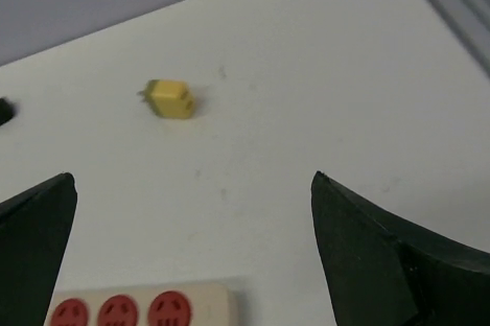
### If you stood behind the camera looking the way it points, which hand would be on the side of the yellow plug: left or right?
left

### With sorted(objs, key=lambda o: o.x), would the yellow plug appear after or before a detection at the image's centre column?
before

